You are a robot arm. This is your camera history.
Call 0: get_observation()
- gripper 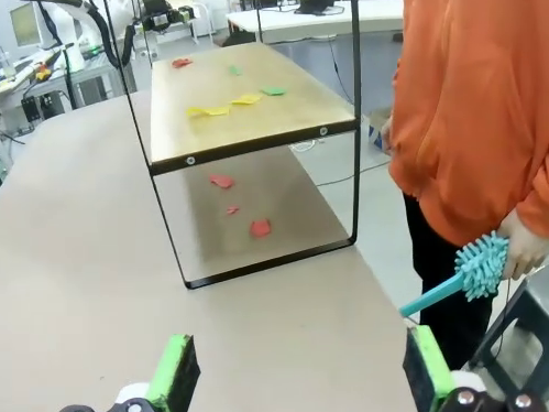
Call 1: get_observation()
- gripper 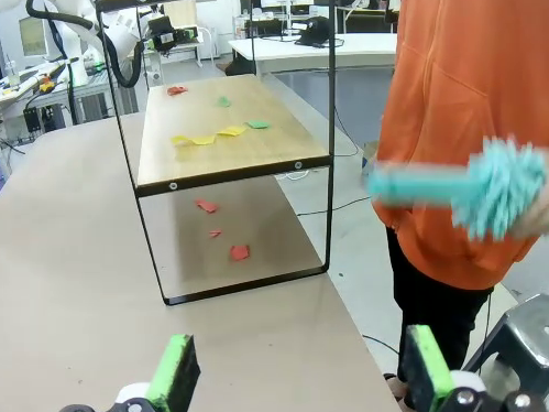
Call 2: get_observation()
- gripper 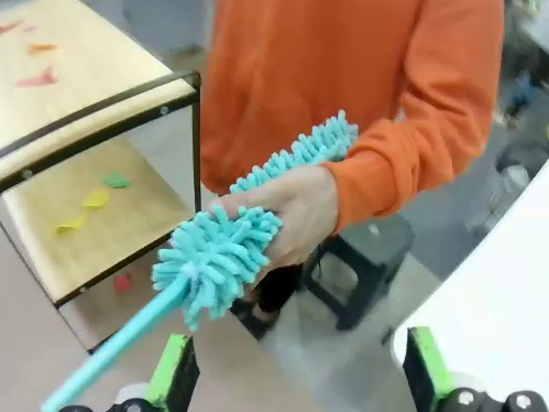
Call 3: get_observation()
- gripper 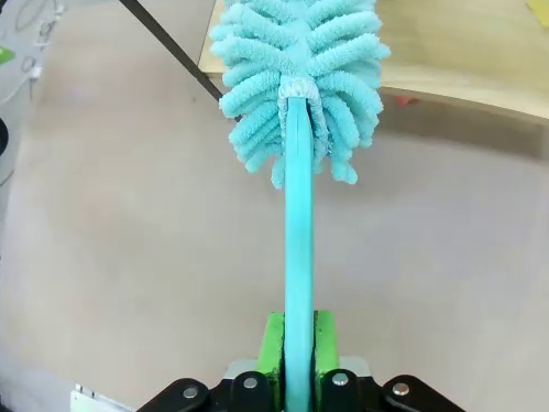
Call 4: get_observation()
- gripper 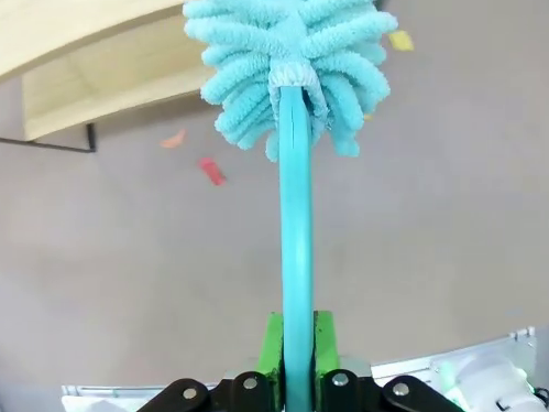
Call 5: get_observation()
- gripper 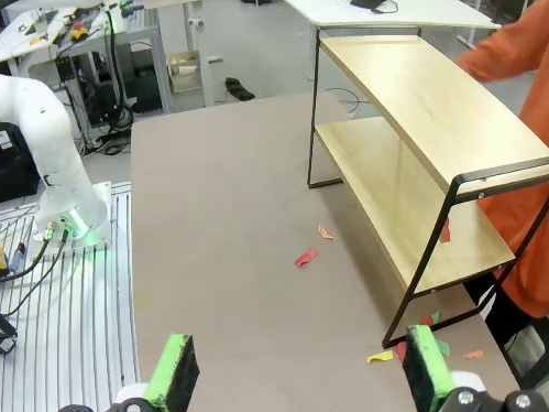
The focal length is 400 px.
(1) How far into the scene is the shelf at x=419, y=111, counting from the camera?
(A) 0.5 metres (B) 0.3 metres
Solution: A
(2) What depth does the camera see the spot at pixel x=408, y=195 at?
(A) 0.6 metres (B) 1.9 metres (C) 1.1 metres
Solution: A
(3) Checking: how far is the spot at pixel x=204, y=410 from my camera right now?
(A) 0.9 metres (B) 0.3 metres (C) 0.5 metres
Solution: C
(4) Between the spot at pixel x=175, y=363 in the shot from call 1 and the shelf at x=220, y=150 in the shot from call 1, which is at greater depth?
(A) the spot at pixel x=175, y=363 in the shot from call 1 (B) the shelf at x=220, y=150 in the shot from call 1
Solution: B
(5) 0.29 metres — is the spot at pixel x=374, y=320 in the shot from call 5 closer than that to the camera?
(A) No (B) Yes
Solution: A
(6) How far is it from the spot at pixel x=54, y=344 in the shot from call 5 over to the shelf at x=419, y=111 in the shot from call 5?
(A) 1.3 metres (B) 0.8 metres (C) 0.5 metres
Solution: B
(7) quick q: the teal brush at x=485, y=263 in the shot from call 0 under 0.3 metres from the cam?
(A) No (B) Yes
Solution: A
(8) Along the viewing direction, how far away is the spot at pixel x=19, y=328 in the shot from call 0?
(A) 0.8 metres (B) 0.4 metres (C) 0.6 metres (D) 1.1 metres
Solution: B
